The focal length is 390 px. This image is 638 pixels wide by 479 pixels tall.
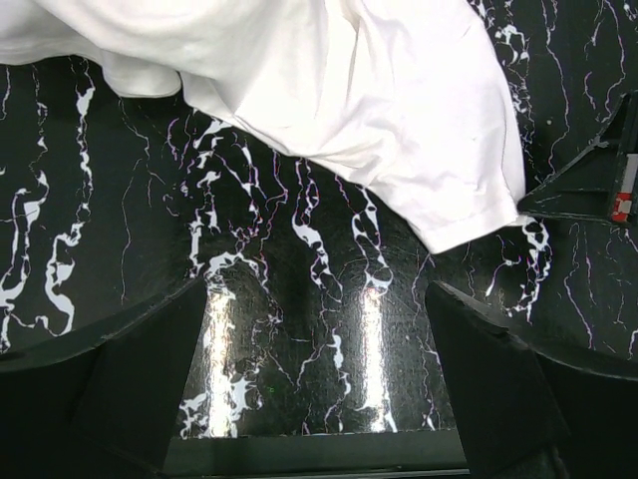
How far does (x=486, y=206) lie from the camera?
367 mm

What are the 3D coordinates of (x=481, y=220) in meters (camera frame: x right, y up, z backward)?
(0.152, 0.022, -0.365)

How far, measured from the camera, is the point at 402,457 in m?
0.34

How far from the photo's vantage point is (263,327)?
340 millimetres

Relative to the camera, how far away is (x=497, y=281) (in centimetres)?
36.0

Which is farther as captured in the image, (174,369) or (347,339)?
(347,339)

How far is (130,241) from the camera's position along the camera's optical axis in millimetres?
342

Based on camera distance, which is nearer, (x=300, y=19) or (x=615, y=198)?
(x=615, y=198)

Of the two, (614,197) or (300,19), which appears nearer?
(614,197)

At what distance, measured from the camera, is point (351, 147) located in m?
0.36

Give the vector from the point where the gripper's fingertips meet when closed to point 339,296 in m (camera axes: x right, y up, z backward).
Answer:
(0.019, -0.029, -0.199)

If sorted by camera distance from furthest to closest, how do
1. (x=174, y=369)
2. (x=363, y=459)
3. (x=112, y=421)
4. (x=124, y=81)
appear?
(x=363, y=459), (x=124, y=81), (x=174, y=369), (x=112, y=421)

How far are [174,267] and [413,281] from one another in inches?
8.40

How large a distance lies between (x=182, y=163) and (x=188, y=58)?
0.353 ft

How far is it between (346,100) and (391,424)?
0.30 metres

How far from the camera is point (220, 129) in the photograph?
36.0 cm

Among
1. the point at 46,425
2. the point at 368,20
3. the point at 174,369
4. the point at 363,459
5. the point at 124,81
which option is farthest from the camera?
the point at 368,20

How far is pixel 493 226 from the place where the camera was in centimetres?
36.5

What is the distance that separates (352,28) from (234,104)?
0.472ft

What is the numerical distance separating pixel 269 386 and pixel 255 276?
0.10 m

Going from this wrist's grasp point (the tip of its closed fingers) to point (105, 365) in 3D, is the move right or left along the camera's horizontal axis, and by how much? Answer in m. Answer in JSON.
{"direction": "left", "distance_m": 0.044}

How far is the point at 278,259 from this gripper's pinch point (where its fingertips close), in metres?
0.20

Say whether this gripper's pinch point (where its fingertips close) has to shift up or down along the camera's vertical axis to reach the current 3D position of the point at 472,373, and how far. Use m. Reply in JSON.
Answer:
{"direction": "down", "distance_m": 0.017}

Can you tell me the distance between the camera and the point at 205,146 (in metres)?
0.36

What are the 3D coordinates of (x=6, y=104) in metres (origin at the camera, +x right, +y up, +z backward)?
(-0.285, 0.126, -0.349)

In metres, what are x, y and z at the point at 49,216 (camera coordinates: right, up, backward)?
(-0.239, 0.024, -0.339)

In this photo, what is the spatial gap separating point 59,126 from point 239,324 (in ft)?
0.80
